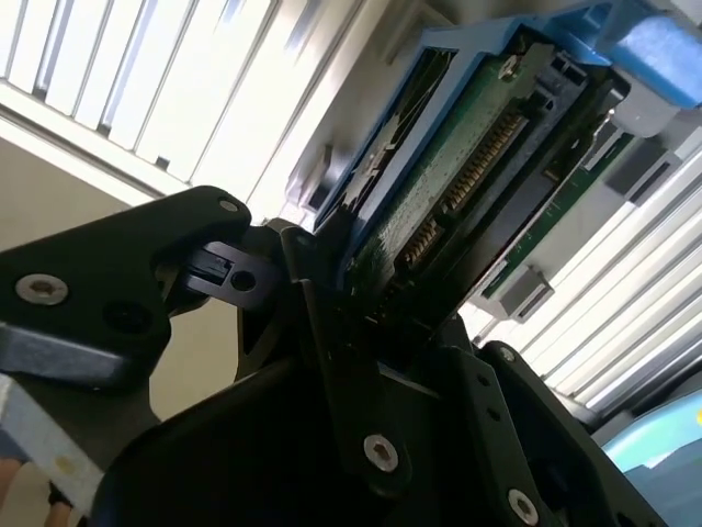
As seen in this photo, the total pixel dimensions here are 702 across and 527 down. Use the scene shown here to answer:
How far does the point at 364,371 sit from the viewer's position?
3.20 inches

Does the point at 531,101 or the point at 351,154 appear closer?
the point at 531,101

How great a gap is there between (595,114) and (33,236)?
38.5 cm

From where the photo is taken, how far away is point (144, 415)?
0.066 meters

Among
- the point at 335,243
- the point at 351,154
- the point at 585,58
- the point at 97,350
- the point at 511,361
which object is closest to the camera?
the point at 97,350

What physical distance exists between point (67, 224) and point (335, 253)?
284 millimetres

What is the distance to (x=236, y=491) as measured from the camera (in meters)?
0.059

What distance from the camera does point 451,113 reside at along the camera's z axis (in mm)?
119

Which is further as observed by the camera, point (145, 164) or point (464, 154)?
point (145, 164)

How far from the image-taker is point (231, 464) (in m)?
0.062

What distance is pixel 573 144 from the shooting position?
0.304 ft

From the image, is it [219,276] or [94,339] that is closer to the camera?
[94,339]

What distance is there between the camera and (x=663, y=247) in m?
0.320

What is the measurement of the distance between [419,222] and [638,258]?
29.5 centimetres

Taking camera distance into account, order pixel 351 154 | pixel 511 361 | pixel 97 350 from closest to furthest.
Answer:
pixel 97 350
pixel 511 361
pixel 351 154

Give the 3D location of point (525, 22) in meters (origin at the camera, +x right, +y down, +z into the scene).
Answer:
(0.041, -0.055, 0.100)

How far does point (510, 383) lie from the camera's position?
4.35 inches

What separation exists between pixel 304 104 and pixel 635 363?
1.163ft

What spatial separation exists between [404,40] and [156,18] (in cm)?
14.7

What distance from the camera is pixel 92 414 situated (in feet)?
0.203

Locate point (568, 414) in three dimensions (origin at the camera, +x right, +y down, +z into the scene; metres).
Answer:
(0.053, 0.037, 0.104)

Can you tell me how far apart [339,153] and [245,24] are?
9.4cm

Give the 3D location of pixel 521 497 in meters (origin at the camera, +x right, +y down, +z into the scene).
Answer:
(0.028, 0.039, 0.071)
